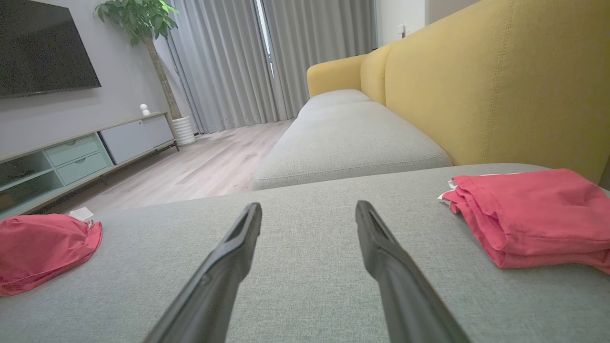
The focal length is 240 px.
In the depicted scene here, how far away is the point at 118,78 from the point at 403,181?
336.6cm

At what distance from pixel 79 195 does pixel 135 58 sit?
1853 mm

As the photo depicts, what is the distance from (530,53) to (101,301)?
774 millimetres

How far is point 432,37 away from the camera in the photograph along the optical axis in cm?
73.7

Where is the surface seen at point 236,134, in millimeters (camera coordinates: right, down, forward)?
(-965, -793, 3288)

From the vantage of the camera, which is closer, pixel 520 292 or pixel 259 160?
pixel 520 292

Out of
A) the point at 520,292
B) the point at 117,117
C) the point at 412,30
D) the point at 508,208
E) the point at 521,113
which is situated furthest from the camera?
the point at 117,117

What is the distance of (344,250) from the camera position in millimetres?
258

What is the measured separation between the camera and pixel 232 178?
167.2 centimetres

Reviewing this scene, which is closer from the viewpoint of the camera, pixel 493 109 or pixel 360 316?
pixel 360 316

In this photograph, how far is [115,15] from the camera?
2.445 metres

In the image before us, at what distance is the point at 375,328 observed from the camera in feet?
0.594

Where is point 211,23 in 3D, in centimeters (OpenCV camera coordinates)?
(-132.1, -235.6, 322.7)

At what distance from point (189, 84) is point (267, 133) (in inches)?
68.41

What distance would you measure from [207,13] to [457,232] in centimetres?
414.5

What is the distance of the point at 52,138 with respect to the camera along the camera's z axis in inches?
73.40

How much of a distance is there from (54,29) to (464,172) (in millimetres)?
3132

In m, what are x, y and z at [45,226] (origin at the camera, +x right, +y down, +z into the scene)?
(-0.373, 0.052, 0.319)

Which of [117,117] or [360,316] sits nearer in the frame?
[360,316]

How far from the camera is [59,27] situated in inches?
74.36

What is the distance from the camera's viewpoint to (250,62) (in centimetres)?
340.2

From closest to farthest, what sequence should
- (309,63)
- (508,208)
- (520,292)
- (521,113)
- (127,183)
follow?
(520,292) < (508,208) < (521,113) < (127,183) < (309,63)

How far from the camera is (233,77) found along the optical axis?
351.6 cm
